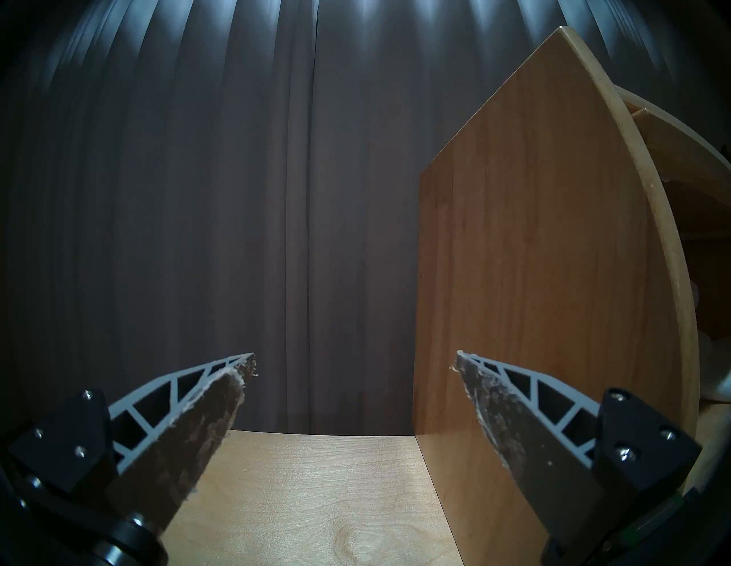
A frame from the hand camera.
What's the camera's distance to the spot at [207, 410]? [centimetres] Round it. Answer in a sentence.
The spot at [207, 410] lies at roughly 7 centimetres from the camera.
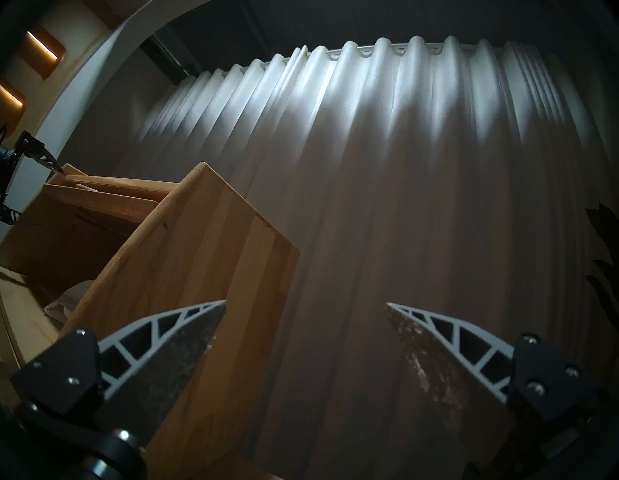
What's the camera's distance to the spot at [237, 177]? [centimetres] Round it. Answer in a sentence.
The spot at [237, 177] lies at roughly 135 centimetres from the camera.
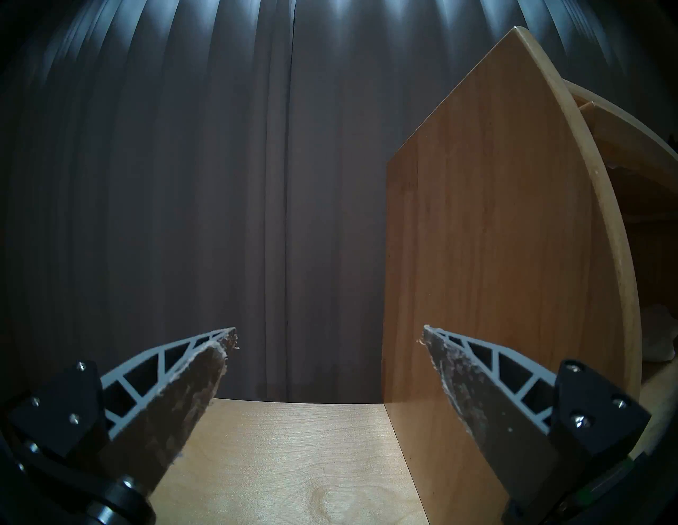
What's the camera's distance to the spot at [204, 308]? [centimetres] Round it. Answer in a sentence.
The spot at [204, 308] lies at roughly 93 centimetres from the camera.
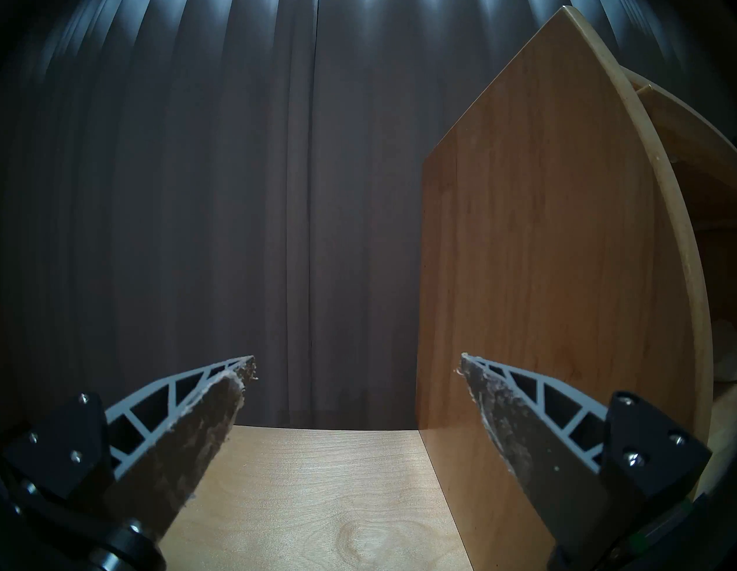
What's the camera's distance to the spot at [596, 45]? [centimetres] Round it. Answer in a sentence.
The spot at [596, 45] lies at roughly 9 centimetres from the camera.
